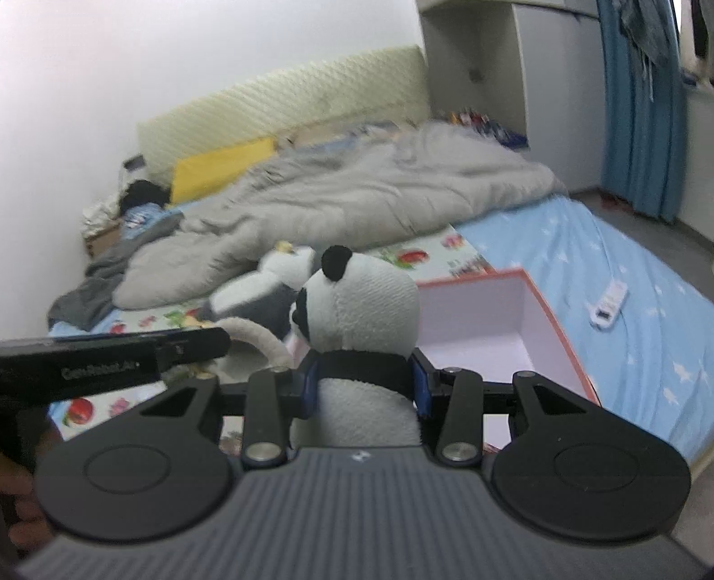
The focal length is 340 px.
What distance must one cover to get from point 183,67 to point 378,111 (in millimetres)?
1260

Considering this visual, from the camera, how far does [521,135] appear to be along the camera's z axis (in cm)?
164.0

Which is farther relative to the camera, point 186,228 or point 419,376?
point 186,228

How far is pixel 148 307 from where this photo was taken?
75.8 centimetres

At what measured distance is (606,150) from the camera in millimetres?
1679

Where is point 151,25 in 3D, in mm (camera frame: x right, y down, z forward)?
(-1306, -1622, 1281)

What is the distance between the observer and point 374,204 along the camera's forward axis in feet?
2.512

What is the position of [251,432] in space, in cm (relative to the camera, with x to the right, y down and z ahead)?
(-2.2, 3.0, 6.4)

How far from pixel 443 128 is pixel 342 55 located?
995 millimetres

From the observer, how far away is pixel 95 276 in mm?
928

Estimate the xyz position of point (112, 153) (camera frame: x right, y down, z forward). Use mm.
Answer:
(-1650, -890, 1666)

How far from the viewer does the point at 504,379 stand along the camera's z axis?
0.416 meters

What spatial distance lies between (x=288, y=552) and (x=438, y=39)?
2.268 metres

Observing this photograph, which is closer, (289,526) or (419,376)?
(289,526)

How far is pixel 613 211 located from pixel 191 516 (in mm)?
2465

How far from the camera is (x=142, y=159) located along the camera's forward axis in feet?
5.725

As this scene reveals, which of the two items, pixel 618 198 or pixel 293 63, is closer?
pixel 293 63

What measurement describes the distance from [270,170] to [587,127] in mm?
1968

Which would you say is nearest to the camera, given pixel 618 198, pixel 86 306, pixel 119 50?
pixel 86 306

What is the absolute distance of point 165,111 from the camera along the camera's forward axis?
162.8cm

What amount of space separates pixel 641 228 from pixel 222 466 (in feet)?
7.645

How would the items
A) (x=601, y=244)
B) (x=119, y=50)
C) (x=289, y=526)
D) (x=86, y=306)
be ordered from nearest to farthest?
(x=289, y=526) → (x=601, y=244) → (x=86, y=306) → (x=119, y=50)

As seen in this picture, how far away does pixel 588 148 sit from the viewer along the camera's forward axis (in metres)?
1.683
